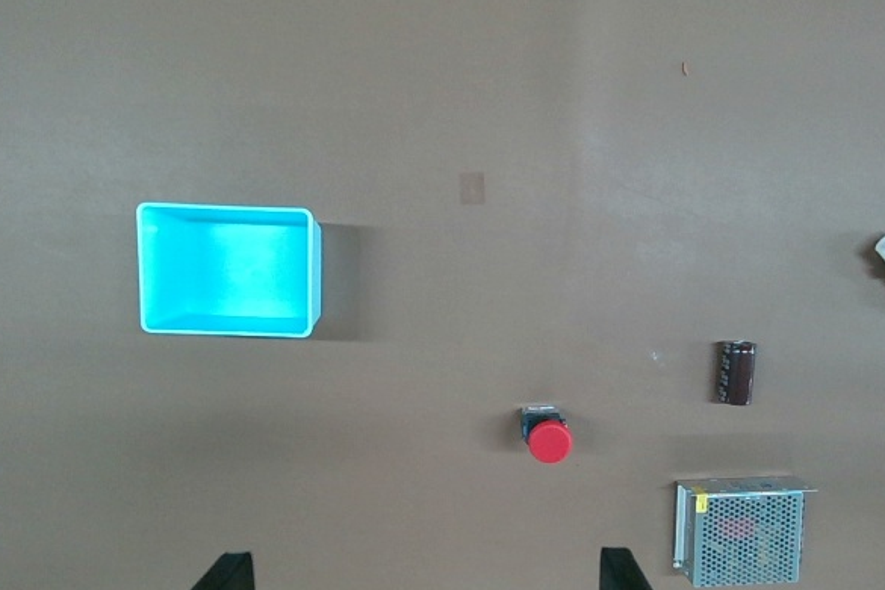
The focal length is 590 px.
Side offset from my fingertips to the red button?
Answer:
8.3 cm right
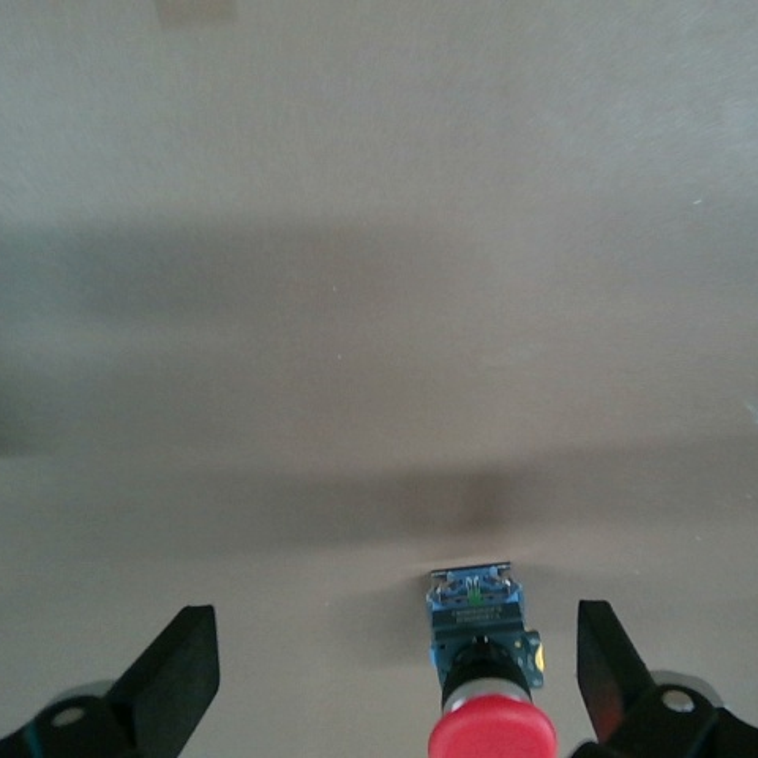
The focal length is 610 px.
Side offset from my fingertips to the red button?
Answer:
2.6 cm right
